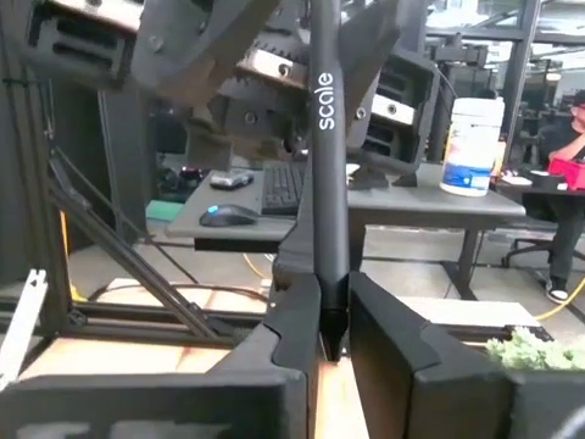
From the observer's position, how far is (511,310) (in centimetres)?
69.5

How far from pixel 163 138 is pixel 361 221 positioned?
318.4 centimetres

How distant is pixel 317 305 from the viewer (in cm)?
8.3

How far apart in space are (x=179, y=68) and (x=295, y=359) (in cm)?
11.9

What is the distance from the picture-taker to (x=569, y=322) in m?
2.242

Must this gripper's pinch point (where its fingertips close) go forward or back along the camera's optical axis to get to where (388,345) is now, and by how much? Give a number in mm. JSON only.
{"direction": "back", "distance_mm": 40}

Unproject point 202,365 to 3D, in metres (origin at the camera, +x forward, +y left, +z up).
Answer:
(0.532, 0.120, -0.196)

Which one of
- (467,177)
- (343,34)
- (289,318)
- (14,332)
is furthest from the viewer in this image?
(467,177)

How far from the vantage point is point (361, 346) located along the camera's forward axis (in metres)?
0.085

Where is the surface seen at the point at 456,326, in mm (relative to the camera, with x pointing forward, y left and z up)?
(627, -263, -171)

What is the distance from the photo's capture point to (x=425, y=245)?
10.580 feet

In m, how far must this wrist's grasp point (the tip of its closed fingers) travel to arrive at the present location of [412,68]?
0.111

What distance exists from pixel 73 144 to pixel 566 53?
384.7cm

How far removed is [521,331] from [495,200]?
551 millimetres

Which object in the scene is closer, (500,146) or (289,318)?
(289,318)

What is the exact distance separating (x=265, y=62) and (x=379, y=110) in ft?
0.185

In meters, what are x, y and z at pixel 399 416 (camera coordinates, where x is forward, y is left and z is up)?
(0.065, -0.018, -0.033)

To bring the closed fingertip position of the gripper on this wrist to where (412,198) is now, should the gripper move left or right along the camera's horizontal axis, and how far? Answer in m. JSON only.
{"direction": "right", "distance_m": 0.257}

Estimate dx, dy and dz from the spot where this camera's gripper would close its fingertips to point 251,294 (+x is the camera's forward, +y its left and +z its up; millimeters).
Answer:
(604, 85, -116)

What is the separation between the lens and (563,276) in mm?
2597

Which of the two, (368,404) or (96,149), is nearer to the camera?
(368,404)

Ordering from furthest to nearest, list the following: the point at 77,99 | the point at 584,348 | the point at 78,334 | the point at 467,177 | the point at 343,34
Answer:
1. the point at 77,99
2. the point at 467,177
3. the point at 78,334
4. the point at 584,348
5. the point at 343,34

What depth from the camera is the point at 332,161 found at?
4.35 inches

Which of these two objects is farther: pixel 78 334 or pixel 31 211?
pixel 78 334

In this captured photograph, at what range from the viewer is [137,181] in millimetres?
3135

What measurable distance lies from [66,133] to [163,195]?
4.326 ft

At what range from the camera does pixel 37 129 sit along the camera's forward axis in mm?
483
